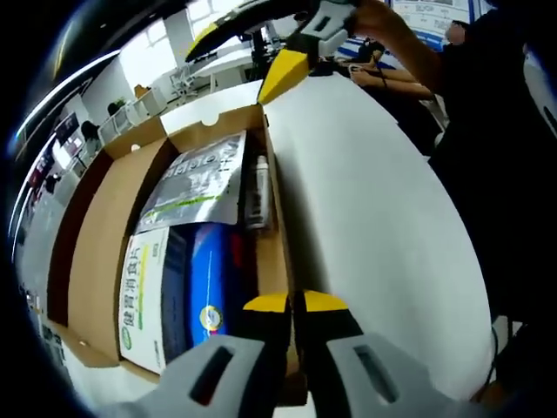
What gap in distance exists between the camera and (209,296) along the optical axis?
0.12 meters

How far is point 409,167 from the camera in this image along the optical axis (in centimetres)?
23.9

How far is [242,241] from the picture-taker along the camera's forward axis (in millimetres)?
184

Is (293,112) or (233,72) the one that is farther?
(233,72)

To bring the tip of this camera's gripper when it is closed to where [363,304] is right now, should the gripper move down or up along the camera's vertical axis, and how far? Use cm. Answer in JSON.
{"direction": "down", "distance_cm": 4.1}

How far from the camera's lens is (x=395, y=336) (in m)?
0.13

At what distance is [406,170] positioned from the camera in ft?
0.78

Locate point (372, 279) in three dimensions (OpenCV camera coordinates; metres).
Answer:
(0.083, 0.069, 0.165)

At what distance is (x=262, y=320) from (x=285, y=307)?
15mm

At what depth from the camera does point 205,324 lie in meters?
0.10

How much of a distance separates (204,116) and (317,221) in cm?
47.6

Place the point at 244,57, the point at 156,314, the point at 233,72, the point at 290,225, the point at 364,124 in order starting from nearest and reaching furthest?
1. the point at 156,314
2. the point at 290,225
3. the point at 364,124
4. the point at 244,57
5. the point at 233,72

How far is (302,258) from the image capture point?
0.19 metres

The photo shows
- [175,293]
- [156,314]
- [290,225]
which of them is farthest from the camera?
[290,225]

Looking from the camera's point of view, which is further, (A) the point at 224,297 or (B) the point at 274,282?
(B) the point at 274,282

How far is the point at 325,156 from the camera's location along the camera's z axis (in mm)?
269

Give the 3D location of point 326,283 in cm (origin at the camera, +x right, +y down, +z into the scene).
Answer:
(3.5, 7.2, 17.1)

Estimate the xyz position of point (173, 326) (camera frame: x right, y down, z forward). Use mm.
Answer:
(-85, 83, 91)

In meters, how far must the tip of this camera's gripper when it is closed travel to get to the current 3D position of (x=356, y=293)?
0.08

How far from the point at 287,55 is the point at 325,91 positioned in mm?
408

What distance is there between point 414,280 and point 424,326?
5.5 cm

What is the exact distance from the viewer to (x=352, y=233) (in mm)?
196

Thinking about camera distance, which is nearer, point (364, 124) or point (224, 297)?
point (224, 297)

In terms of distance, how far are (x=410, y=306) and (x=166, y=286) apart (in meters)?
0.22

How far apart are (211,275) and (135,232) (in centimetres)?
9.1

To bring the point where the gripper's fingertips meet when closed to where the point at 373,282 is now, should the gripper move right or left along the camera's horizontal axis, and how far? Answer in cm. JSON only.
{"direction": "right", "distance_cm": 8.7}

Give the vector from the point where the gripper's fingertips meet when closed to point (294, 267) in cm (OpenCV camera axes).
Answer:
(0.6, 0.8, 6.0)
